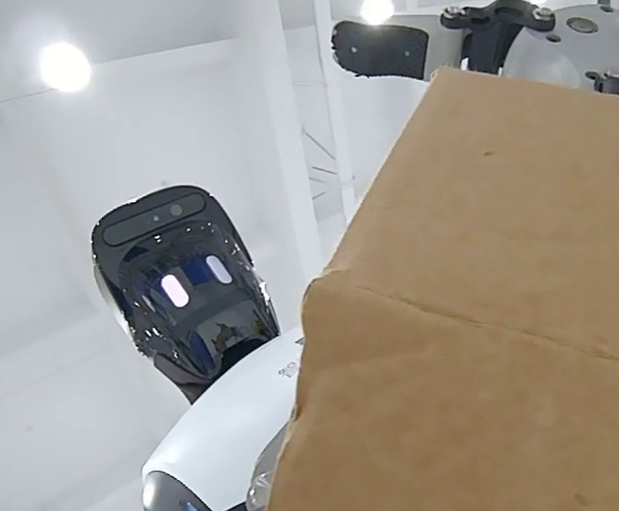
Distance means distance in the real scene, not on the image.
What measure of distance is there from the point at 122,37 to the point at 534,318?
11.586 feet

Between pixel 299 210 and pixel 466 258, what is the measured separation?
3.587 metres

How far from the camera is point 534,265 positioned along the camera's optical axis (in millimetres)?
64

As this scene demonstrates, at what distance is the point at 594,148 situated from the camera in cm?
8.4

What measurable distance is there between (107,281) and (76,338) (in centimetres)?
341.3

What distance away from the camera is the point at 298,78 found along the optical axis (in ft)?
11.316

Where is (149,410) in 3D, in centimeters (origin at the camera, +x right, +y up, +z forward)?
(-124.0, -117.4, 400.7)

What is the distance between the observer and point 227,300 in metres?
0.574

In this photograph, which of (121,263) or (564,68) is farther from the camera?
(121,263)

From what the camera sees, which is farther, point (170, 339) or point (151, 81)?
point (151, 81)

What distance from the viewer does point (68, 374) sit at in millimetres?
3701

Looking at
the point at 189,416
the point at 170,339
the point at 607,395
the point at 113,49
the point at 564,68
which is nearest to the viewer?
the point at 607,395

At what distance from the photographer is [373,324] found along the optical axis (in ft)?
0.199

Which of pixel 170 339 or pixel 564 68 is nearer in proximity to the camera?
pixel 564 68

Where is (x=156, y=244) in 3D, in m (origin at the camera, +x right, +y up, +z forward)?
(-0.163, 0.009, 0.575)

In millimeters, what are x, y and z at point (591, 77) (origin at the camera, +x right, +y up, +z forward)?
(90, 60, 161)

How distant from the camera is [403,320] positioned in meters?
0.060

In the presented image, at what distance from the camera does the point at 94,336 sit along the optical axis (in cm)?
367.6

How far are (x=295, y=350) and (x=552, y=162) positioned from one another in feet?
1.033

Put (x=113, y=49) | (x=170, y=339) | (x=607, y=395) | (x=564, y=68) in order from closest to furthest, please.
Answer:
(x=607, y=395)
(x=564, y=68)
(x=170, y=339)
(x=113, y=49)

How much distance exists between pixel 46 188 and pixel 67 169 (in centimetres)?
16.3

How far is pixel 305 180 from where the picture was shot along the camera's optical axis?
357.3 centimetres
